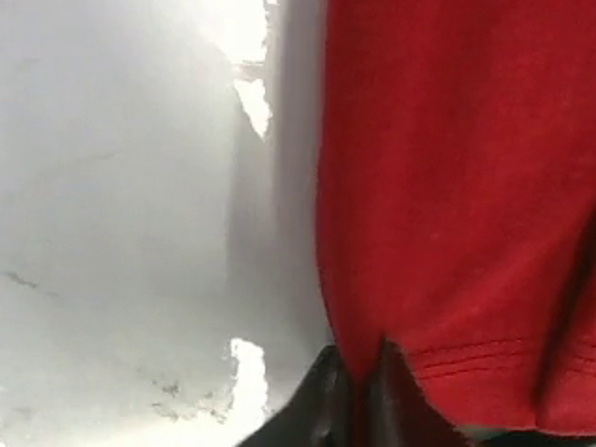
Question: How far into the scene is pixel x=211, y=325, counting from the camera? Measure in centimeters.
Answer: About 13.5 centimeters from the camera.

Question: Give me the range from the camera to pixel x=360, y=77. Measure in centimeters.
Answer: Approximately 11.3 centimeters.

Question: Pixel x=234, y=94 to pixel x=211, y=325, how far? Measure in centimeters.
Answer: 4.5 centimeters

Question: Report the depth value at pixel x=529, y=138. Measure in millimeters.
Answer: 134 millimeters.

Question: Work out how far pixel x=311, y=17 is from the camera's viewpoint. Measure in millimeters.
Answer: I'd estimate 109 millimeters.

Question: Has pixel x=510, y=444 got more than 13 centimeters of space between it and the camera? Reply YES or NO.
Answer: YES

